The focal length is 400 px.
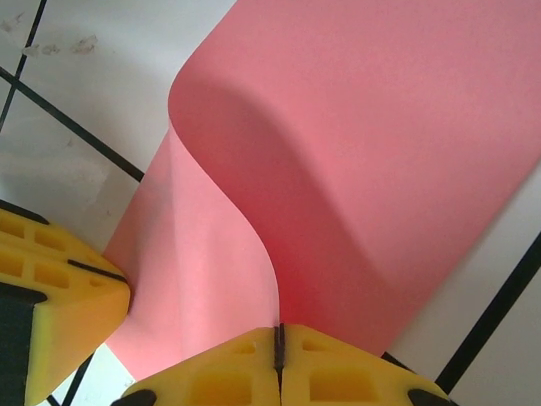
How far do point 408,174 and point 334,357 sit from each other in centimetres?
5.0

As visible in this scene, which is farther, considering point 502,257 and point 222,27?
point 222,27

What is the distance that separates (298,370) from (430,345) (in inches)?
1.76

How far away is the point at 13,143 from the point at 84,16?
0.214ft

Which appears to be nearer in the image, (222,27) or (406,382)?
(406,382)

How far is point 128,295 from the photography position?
0.137 m

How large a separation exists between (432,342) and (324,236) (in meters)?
0.037

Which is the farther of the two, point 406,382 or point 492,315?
point 492,315

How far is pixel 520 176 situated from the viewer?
89 mm

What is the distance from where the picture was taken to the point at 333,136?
0.108 m

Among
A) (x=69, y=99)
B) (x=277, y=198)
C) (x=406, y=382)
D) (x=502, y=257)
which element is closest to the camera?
(x=406, y=382)

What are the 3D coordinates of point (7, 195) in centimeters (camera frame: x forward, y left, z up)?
(17.5, 11.7, 0.3)

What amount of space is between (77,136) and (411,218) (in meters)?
0.129

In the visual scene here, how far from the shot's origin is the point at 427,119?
98mm

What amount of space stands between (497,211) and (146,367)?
12.0cm

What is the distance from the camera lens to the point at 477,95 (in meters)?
0.093

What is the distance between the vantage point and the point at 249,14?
122mm

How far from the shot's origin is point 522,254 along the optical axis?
0.088 meters

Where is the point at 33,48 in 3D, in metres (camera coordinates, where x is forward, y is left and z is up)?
(0.169, 0.102, 0.067)

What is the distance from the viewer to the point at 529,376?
0.087 meters

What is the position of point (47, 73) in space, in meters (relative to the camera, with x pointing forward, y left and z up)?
(0.164, 0.093, 0.054)

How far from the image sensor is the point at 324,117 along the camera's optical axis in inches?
4.32

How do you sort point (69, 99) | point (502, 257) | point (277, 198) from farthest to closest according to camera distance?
point (69, 99) → point (277, 198) → point (502, 257)
